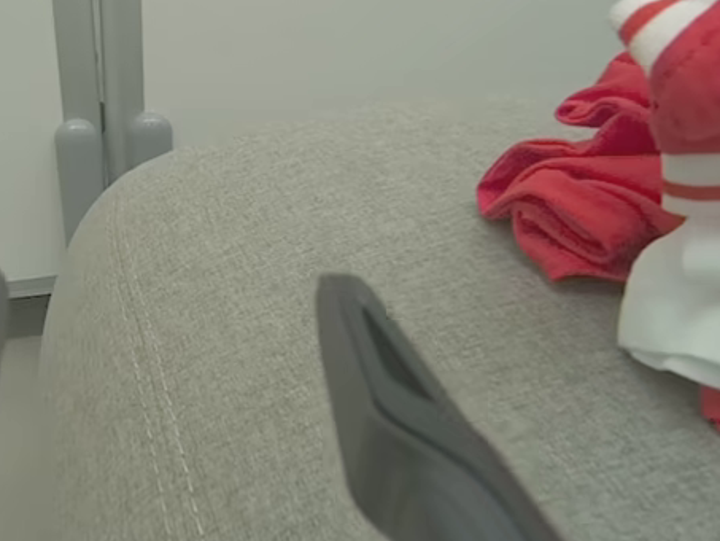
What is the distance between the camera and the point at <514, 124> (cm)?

34.8

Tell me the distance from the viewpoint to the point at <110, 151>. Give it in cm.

67.5

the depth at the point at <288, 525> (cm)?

17.8

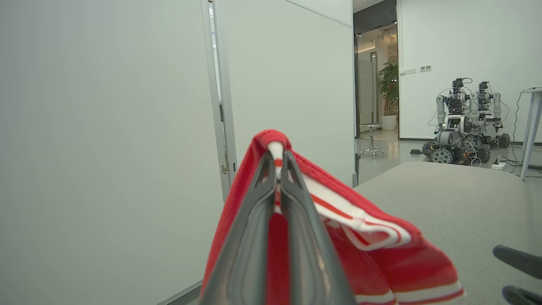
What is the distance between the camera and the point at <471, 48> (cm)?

272.0

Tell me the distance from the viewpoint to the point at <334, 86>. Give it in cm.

129.0

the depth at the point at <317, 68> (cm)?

117.0

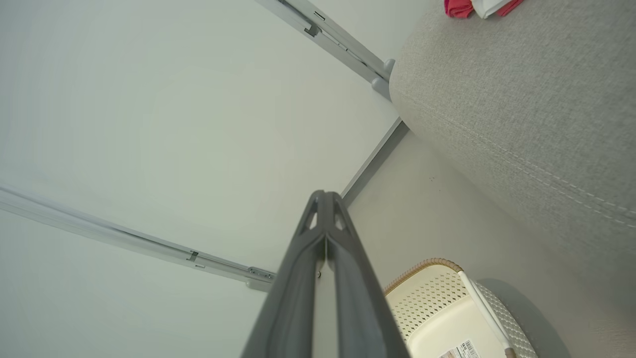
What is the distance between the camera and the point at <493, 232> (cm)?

50.5

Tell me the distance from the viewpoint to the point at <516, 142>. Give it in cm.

20.4

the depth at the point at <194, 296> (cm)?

86.8

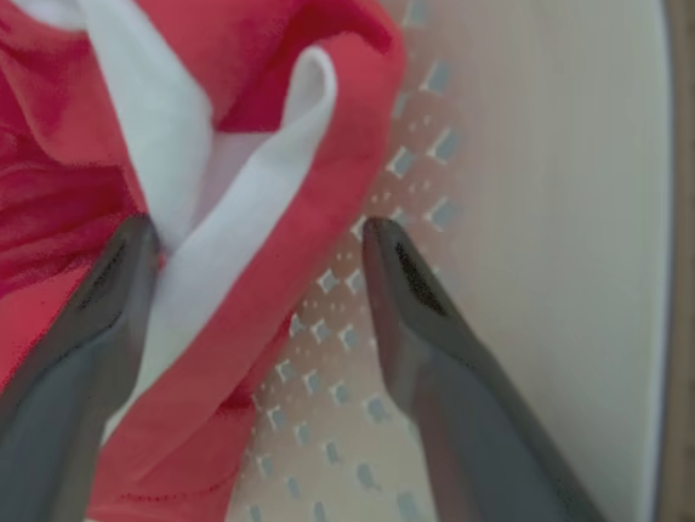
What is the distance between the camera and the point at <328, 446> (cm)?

13.6

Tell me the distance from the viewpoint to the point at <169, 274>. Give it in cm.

9.5

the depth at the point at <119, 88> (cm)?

8.4

